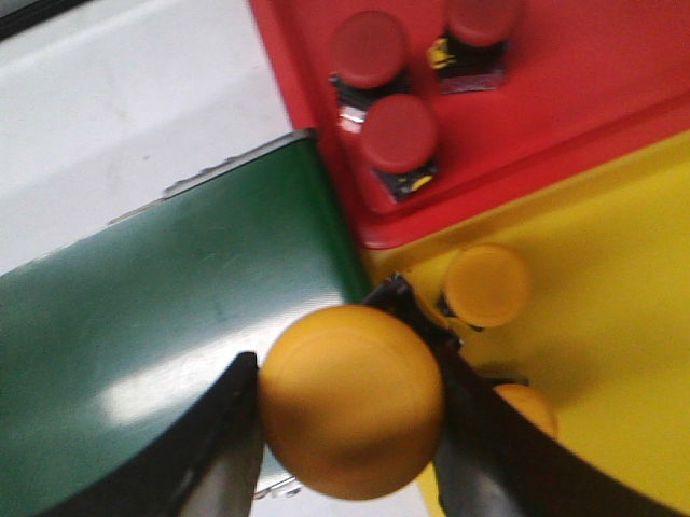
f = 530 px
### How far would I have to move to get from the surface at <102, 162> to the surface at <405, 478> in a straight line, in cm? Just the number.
31.9

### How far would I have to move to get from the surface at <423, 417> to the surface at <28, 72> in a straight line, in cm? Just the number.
37.9

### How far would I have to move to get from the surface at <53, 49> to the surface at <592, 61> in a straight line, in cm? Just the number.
34.8

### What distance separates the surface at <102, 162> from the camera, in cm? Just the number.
35.0

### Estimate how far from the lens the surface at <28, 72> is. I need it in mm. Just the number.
362

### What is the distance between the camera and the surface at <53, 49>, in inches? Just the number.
14.2

